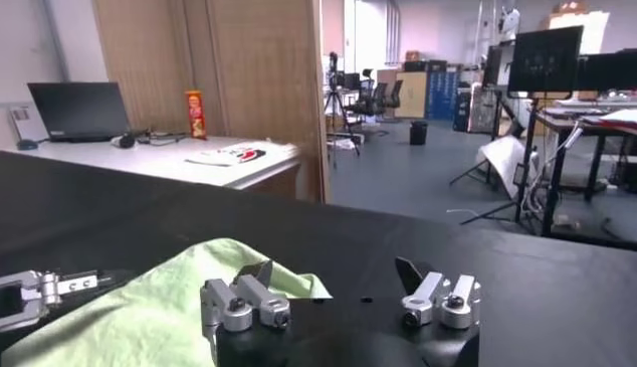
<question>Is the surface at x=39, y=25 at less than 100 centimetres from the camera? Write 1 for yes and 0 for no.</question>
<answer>0</answer>
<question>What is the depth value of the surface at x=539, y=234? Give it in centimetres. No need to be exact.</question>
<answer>210 centimetres from the camera.</answer>
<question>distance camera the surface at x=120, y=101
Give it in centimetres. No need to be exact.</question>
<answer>I'd say 146 centimetres.</answer>
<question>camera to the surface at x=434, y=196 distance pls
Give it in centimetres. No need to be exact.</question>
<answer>Estimated at 298 centimetres.</answer>
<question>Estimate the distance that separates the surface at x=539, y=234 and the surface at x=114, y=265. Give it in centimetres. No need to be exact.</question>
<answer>I get 237 centimetres.</answer>
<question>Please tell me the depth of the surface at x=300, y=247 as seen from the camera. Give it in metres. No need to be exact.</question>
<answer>0.51 metres or so.</answer>
